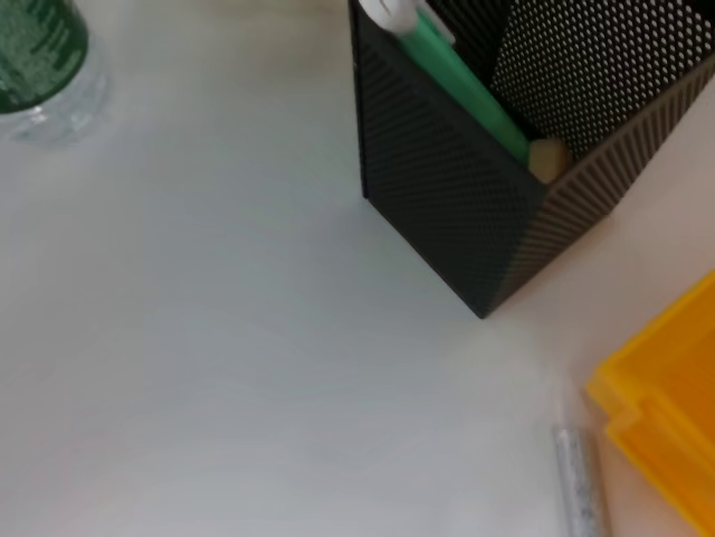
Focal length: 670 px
estimated depth of the glue located at column 453, row 63:
19.5 cm
proximity winner pixel column 423, row 161 vs pixel column 140, row 205:
Pixel column 423, row 161
pixel column 84, row 59–pixel column 522, row 131 distance:
17.7 cm
pixel column 48, row 355 distance from lens:
25.5 cm
pixel column 522, row 131 camera distance:
28.1 cm
pixel column 570, row 244 camera range:
26.2 cm
pixel column 282, row 373 distance to camera:
25.1 cm
